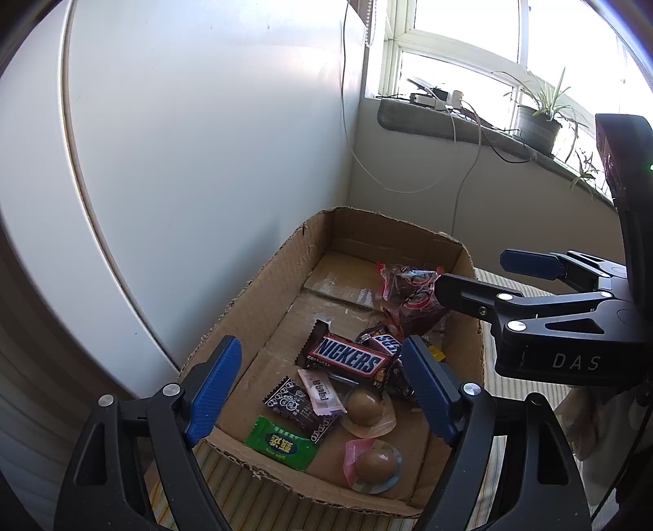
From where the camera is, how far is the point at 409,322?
0.637 ft

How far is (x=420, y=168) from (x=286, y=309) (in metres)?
0.523

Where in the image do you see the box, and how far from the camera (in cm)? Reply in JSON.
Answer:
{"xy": [262, 293], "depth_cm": 19.2}

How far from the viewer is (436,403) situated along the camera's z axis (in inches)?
2.79

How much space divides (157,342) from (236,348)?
0.253 ft

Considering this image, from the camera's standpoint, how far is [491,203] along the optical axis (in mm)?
533

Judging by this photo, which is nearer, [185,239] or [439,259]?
[185,239]

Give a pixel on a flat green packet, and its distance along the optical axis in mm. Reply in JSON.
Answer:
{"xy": [281, 444], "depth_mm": 137}

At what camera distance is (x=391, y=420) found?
0.502ft

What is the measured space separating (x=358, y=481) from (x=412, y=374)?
0.098 meters

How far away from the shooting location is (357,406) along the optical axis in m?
0.155

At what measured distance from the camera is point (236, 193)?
190 millimetres

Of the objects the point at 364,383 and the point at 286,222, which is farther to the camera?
the point at 286,222

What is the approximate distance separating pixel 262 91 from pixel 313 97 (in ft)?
0.429

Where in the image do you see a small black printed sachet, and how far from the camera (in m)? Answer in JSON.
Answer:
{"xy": [292, 402], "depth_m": 0.158}

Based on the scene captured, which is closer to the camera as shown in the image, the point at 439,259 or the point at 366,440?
the point at 366,440

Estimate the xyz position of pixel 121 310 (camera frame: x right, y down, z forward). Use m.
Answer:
(-0.105, 0.020, 0.100)

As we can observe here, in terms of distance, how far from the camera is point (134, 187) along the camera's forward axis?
0.096 metres

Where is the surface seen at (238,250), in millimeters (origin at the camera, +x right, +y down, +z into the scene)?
(-75, -19, 218)

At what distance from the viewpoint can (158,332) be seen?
5.38 inches

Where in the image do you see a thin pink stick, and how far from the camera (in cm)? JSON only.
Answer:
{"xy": [320, 390], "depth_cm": 16.5}
